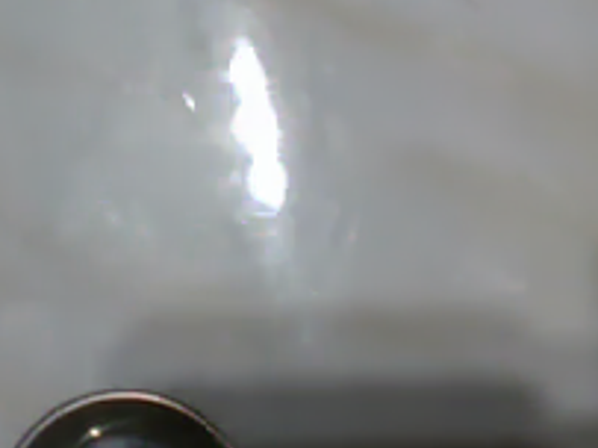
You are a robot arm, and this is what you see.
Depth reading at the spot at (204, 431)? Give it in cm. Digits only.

31.8

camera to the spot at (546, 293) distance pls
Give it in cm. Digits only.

32.9

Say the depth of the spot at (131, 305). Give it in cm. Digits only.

32.1

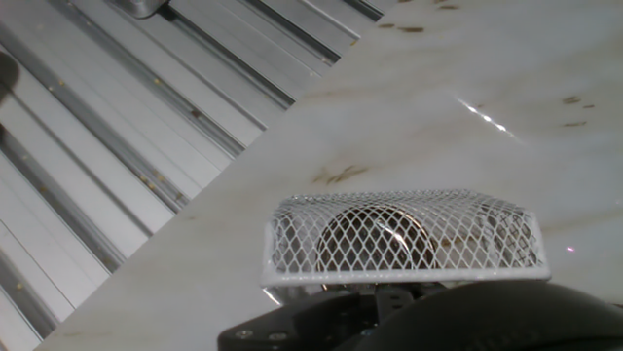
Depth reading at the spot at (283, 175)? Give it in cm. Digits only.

25.6

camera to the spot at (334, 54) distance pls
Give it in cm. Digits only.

29.3

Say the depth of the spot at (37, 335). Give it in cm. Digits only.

22.7

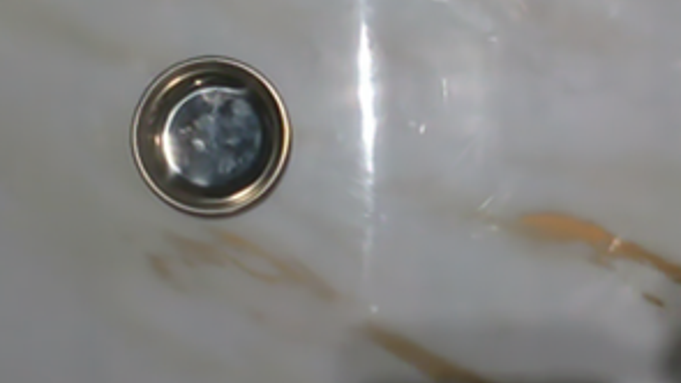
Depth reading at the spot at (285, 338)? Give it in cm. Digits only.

40.7

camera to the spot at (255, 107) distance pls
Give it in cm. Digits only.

40.9

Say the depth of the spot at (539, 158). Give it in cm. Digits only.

40.5

